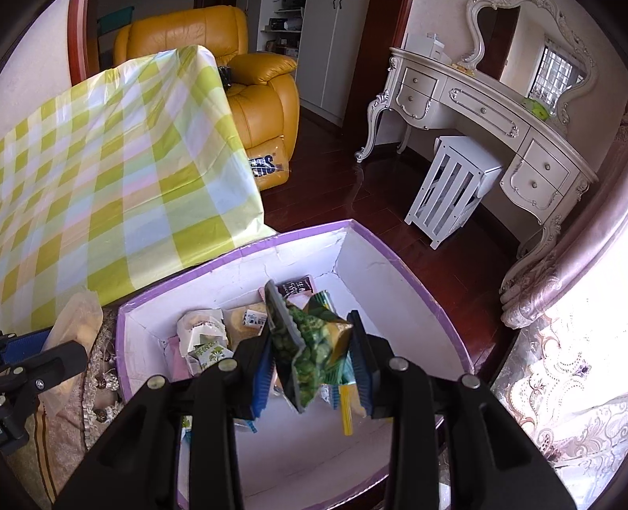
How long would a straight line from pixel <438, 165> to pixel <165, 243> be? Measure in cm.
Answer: Around 102.3 cm, point to point.
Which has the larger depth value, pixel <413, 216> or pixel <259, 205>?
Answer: Farther: pixel <413, 216>
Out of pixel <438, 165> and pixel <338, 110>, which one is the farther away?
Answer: Pixel <338, 110> is more distant.
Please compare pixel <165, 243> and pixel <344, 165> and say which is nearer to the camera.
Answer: Pixel <165, 243>, I think.
